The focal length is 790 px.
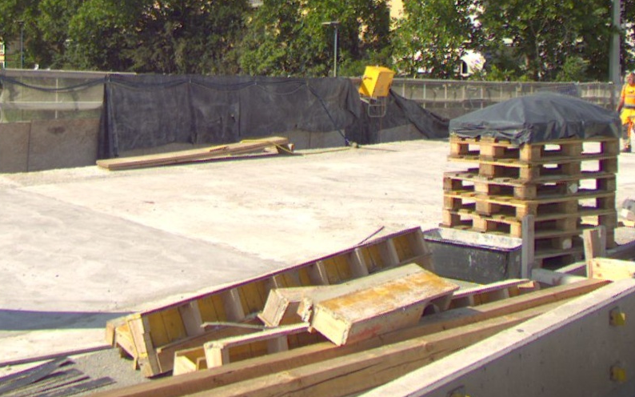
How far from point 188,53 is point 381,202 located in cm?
4115

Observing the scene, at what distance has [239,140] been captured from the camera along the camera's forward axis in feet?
52.1

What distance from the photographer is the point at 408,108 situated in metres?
21.1

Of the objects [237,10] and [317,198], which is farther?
[237,10]

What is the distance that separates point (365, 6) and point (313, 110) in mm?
23816

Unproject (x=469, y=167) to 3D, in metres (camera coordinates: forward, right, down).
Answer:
(7.43, 1.28, -0.28)

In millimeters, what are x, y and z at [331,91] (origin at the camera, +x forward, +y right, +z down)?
(18197, 310, -2277)

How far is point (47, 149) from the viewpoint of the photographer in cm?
1218

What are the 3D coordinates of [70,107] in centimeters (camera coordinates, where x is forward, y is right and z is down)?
(1237, -394, -135)

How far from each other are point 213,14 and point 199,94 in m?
36.4

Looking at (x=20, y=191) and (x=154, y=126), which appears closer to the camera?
(x=20, y=191)

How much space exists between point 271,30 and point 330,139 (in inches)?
1198

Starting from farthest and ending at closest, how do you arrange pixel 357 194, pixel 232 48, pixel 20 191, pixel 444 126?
1. pixel 232 48
2. pixel 444 126
3. pixel 357 194
4. pixel 20 191

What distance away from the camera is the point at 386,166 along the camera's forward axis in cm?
1388

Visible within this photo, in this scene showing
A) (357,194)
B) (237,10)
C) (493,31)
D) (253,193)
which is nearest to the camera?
(253,193)

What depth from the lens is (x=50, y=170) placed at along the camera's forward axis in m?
10.7

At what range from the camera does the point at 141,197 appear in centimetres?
936

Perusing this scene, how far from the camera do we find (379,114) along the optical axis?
64.2 feet

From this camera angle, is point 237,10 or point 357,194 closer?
point 357,194

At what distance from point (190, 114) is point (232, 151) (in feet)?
5.30

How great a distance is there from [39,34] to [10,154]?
5705cm

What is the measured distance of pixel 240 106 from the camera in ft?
51.6

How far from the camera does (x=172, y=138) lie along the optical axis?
14.4 metres
